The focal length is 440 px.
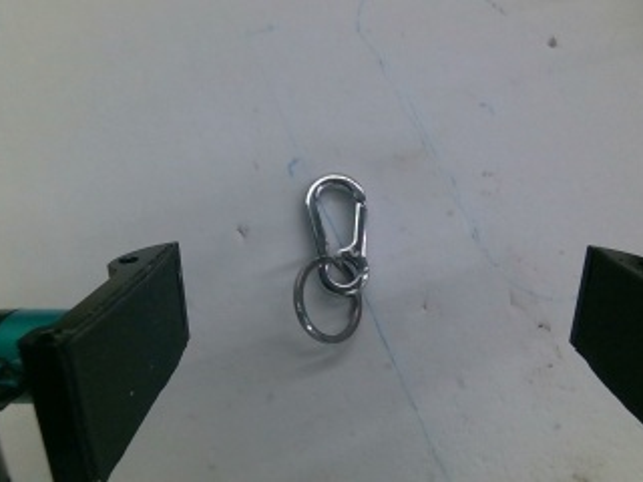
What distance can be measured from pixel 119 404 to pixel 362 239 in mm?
117

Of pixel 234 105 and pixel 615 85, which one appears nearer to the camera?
pixel 234 105

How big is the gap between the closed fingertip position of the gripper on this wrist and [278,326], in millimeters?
59

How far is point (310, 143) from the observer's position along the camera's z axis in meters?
0.185

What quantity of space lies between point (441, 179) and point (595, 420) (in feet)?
0.361

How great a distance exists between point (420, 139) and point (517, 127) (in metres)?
0.048

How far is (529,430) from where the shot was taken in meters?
0.155

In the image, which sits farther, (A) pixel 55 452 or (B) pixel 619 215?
(B) pixel 619 215

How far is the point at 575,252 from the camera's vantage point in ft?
0.592

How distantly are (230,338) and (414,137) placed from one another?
11.4cm

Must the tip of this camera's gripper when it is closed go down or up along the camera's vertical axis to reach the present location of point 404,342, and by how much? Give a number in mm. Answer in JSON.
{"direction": "down", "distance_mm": 30}

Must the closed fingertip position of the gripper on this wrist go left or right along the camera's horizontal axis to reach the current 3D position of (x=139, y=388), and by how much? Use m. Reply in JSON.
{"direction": "left", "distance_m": 0.044}

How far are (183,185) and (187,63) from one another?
0.059m

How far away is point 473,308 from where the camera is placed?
0.168 meters

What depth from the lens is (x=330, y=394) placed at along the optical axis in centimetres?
15.3

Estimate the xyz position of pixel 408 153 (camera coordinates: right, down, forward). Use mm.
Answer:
(38, -38, 188)

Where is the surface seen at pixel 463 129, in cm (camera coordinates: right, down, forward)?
(6.4, -5.1, 19.5)

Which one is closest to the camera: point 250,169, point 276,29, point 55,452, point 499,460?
point 55,452

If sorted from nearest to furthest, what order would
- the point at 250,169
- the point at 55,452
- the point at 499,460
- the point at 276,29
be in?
the point at 55,452, the point at 499,460, the point at 250,169, the point at 276,29

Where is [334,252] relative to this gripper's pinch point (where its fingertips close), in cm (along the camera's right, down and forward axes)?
(-0.8, -0.3, 5.7)

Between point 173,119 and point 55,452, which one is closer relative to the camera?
point 55,452

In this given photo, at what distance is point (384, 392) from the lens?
155 mm

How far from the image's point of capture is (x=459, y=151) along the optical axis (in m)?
0.191

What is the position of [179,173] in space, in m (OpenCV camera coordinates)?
(-0.056, -0.027, 0.175)

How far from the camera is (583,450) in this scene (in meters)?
0.155

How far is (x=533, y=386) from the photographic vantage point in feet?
0.527

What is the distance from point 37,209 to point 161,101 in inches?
2.53
